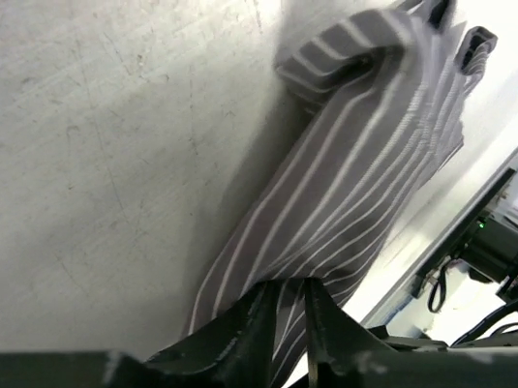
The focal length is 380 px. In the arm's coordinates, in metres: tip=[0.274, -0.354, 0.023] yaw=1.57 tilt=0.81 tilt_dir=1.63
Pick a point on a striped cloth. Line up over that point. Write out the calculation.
Striped cloth: at (384, 84)
Spot straight below the gripper: (274, 266)
Offset right in the picture ≈ 0.027 m
Offset up in the picture ≈ 0.075 m
Picture right, in the arm's axes = (cos(yaw), sin(yaw)) = (cos(1.57), sin(1.57)) = (0.001, 1.000)
Picture up, in the arm's axes = (-sin(yaw), cos(yaw)) = (-1.000, 0.001)
Move = offset right · picture right + offset up · picture up = 0.027 · (0.001, 1.000) + 0.075 · (-1.000, 0.001) = (-0.075, 0.027) m
Goal = tip + move = (0.274, -0.354) + (-0.075, 0.027) = (0.199, -0.327) m
Distance to move = √((-0.075)² + 0.027²) = 0.080 m
Lined up before moving (within 0.02 m)? 0.080 ≥ 0.02, so no
